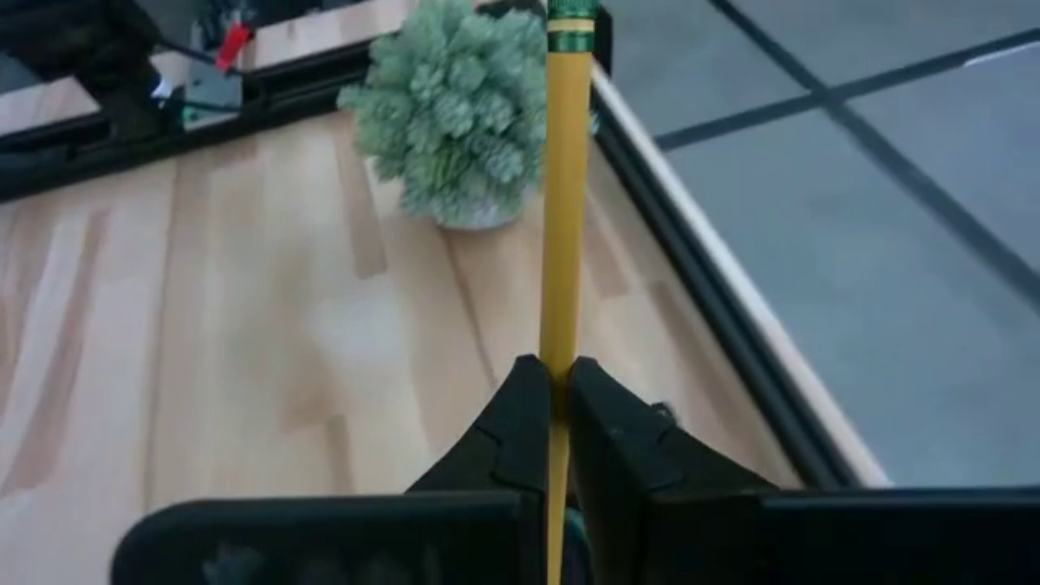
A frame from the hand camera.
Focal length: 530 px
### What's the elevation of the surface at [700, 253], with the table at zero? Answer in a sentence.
It's 2 cm up.

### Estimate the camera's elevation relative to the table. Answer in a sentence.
It's 29 cm up.

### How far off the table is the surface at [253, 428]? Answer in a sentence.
It's 0 cm up.

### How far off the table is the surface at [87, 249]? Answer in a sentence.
It's 0 cm up.

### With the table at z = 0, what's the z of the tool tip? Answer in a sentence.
The drop is 19 cm.

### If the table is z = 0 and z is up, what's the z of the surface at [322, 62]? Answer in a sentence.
Its height is 2 cm.

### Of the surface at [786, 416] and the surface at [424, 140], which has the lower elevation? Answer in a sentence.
It's the surface at [786, 416].

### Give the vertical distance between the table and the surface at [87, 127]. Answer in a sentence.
Its height is 2 cm.

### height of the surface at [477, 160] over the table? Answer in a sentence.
It's 9 cm up.

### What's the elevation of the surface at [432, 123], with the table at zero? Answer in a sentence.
Its height is 11 cm.

